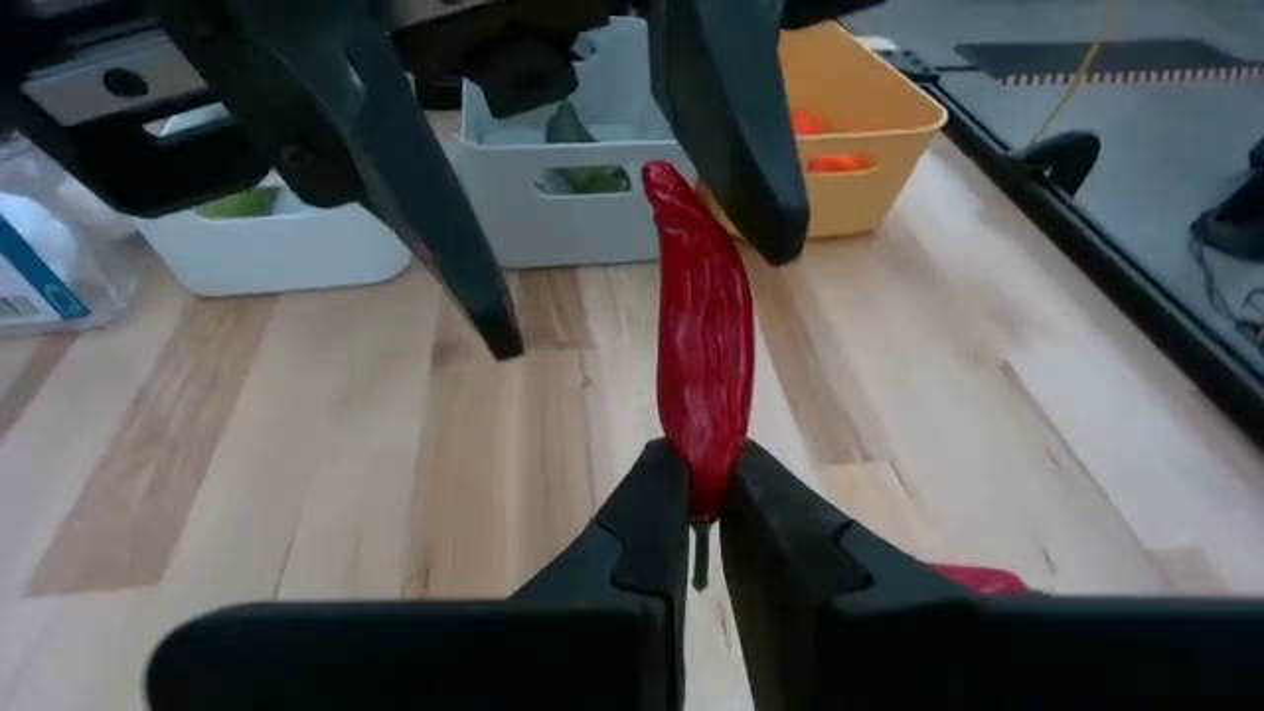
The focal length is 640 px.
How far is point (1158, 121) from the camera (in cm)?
281.6
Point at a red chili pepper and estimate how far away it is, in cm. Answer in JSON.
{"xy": [706, 372], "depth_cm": 9.7}
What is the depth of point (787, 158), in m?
0.085
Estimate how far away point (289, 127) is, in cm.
11.5
